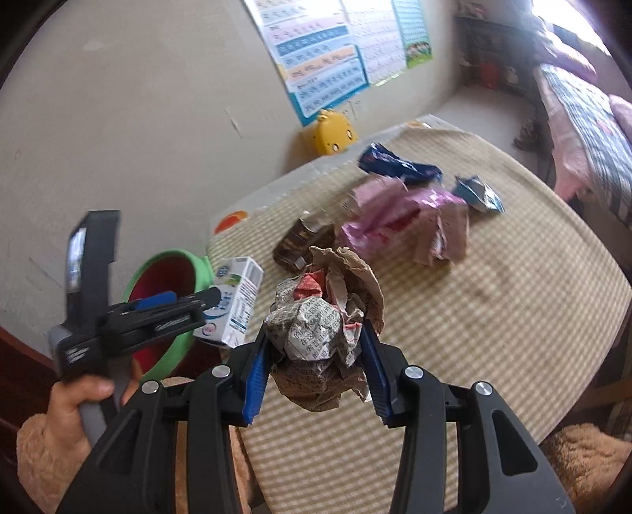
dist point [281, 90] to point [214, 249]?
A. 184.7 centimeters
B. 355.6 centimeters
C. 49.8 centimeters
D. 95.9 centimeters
C
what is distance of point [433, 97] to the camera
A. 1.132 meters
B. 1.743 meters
A
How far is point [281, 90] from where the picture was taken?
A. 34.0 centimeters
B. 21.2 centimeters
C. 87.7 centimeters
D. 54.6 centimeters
D
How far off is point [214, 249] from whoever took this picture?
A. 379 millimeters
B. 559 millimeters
A
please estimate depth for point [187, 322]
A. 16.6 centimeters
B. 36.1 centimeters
A
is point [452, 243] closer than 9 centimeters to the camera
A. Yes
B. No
B
